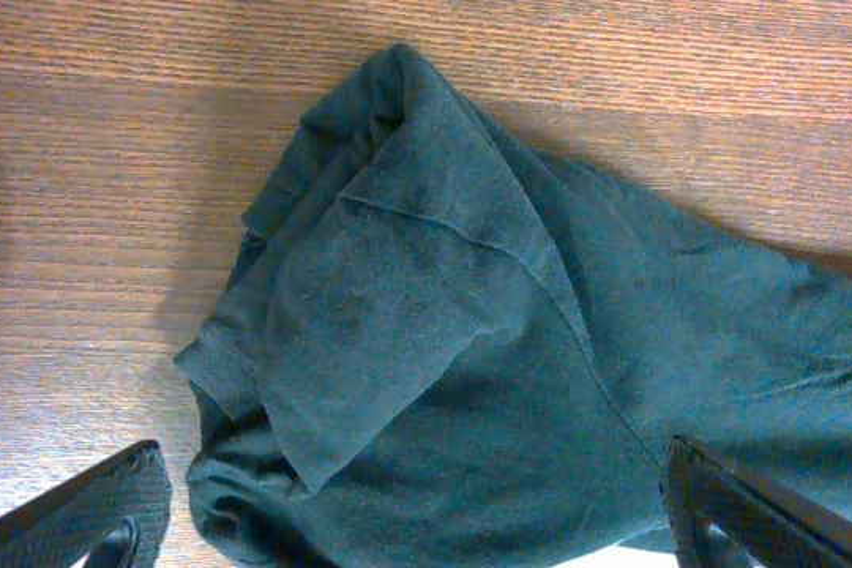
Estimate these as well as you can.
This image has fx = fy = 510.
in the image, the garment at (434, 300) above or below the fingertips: above
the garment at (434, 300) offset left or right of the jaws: 0.6 cm right
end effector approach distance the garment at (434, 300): 8.8 cm
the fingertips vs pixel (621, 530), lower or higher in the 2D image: higher
